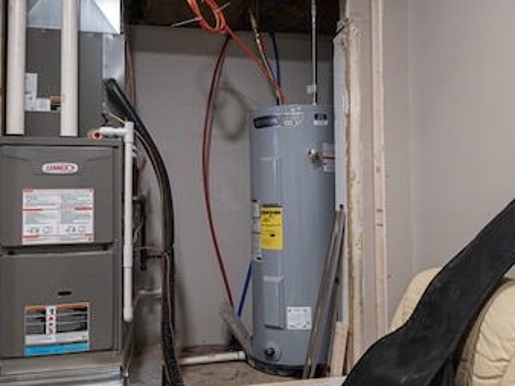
[INFO] farther from camera (the white pvc pipe at (17, 17) vs the electric water heater at (288, 229)): the electric water heater
[INFO] deeper object, the furnace access panel at (57, 247) vs the black corrugated hose at (168, 237): the black corrugated hose
[INFO] straight-line distance the white pvc pipe at (17, 17) to the black corrugated hose at (168, 237): 1.0m
[INFO] the electric water heater at (288, 229) size along longest axis: 1.2m
